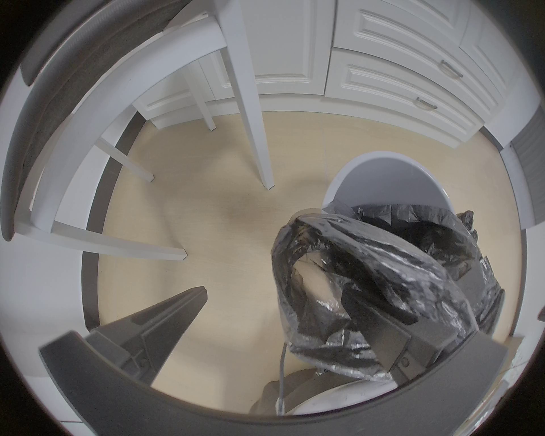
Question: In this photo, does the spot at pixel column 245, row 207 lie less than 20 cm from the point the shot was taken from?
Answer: No

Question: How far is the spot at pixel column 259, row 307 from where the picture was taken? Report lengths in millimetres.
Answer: 344

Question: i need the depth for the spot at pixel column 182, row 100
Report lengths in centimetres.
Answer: 42.5

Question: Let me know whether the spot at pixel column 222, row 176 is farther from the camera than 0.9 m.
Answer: No

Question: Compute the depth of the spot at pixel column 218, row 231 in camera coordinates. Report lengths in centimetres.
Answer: 40.6

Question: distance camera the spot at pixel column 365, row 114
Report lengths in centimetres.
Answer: 44.5

